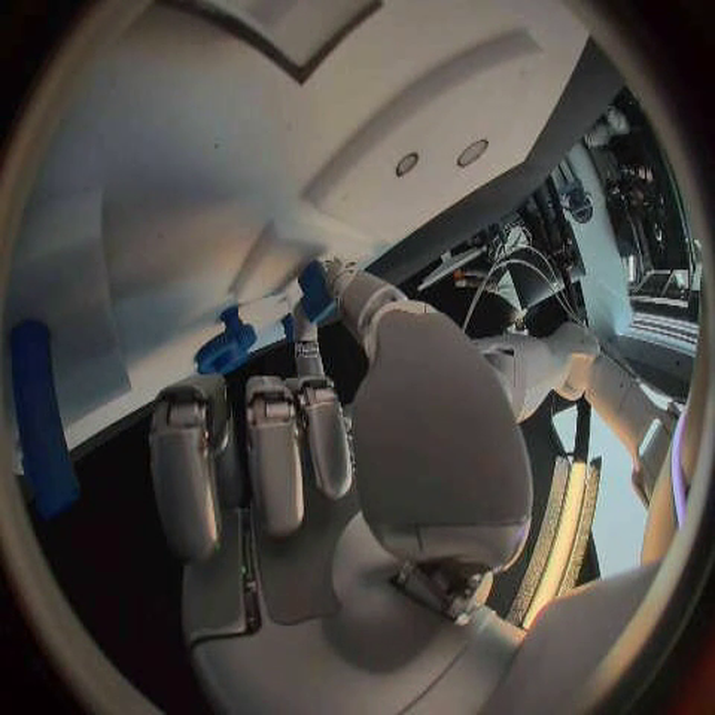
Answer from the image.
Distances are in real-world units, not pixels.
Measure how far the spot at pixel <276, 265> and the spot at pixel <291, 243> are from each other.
1.6 centimeters
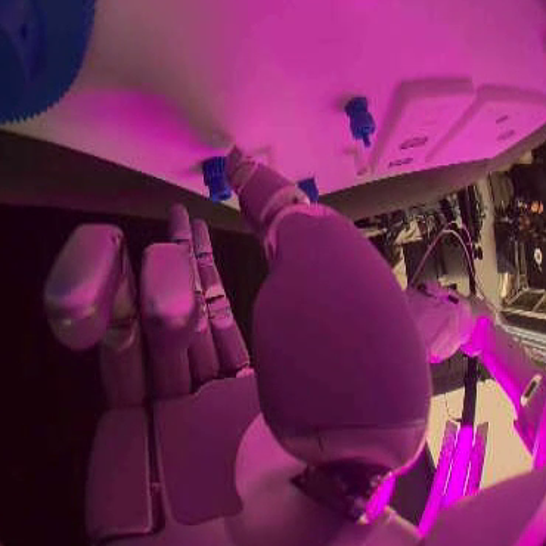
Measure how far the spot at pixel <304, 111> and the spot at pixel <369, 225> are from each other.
161.7 centimeters
